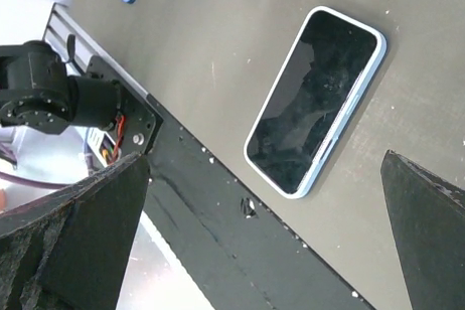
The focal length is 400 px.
How far forward, along the gripper's axis, is the phone at column 333, row 59 from the tips of the jaws?
A: 32 cm B: 15 cm
Answer: B
Before grasping the phone at column 333, row 59, should you move the gripper right?
A: Yes B: No
Answer: A
